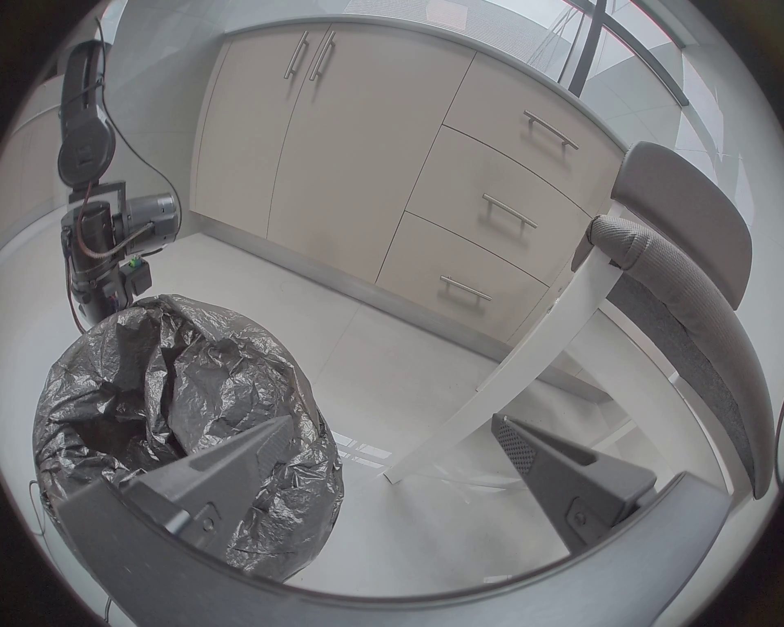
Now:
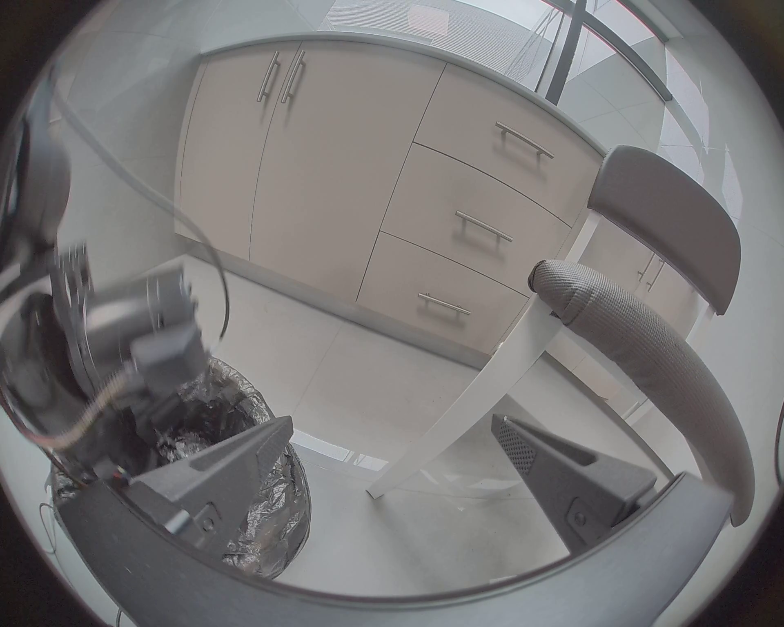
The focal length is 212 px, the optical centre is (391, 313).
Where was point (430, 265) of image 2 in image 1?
[453, 248]
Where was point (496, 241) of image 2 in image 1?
[521, 227]
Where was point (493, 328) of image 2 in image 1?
[512, 317]
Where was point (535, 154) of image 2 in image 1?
[561, 144]
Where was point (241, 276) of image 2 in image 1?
[256, 255]
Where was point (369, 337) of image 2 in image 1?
[386, 321]
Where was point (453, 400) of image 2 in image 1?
[469, 388]
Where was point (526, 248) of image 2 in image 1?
[549, 236]
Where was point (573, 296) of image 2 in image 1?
[633, 241]
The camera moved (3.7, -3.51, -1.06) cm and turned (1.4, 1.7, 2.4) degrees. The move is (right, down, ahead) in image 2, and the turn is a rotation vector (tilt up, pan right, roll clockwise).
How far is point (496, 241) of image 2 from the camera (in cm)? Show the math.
Same point in image 1: (521, 227)
Lens distortion: too large to triangulate
Depth by eye ≈ 47.4 cm
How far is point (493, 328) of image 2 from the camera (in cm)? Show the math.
Same point in image 1: (512, 317)
Lens distortion: too large to triangulate
Depth by eye ≈ 59.5 cm
